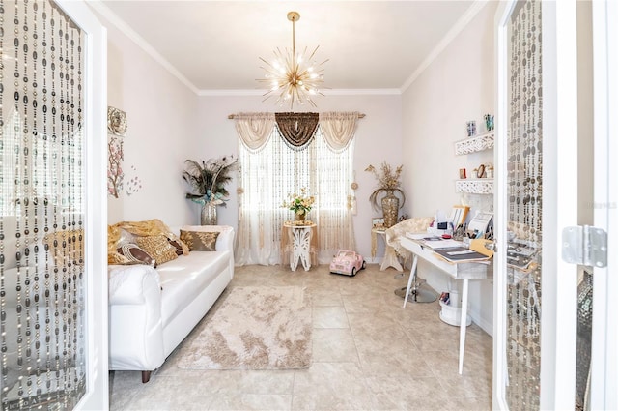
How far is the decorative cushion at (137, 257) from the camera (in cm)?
223.5
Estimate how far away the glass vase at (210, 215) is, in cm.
411.3
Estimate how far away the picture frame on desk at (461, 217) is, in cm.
257.0
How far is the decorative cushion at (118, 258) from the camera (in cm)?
199.4
